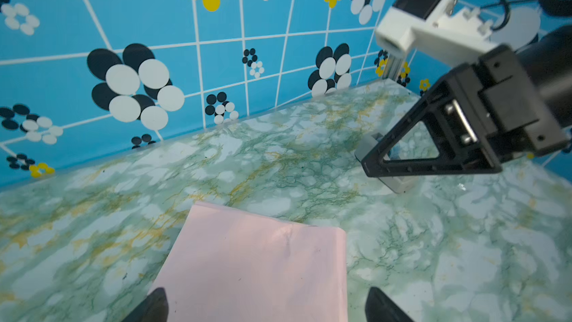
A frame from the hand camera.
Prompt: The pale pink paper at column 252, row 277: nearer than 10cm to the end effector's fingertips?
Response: no

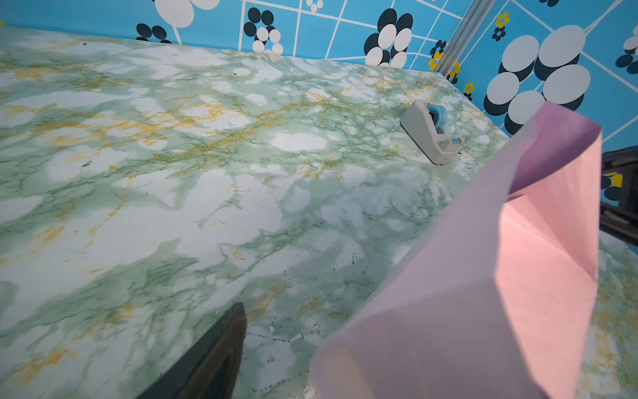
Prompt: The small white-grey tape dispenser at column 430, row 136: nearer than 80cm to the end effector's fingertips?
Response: yes

